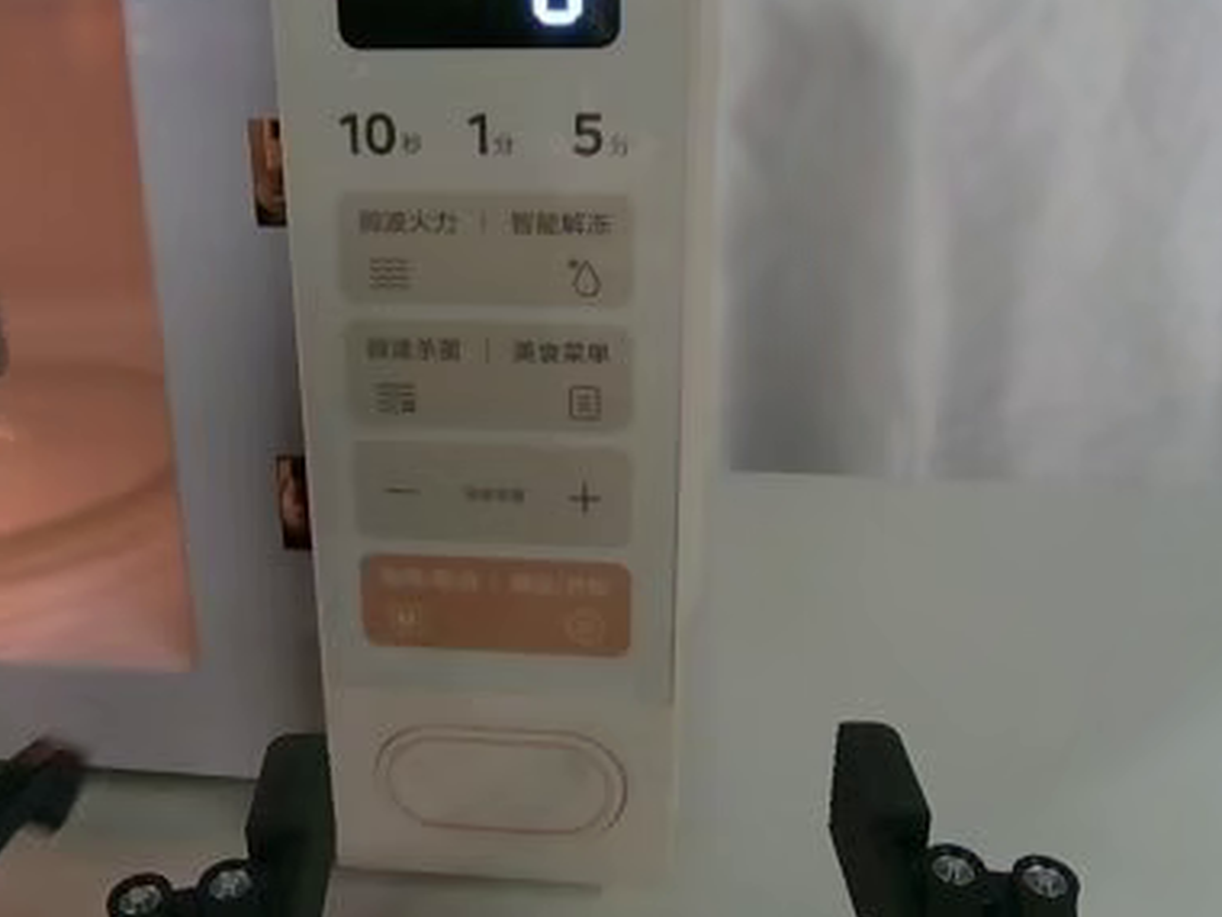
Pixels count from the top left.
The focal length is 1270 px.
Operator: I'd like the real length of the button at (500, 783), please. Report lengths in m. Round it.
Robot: 0.06 meters
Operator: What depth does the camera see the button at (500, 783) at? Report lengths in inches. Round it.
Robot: 12 inches
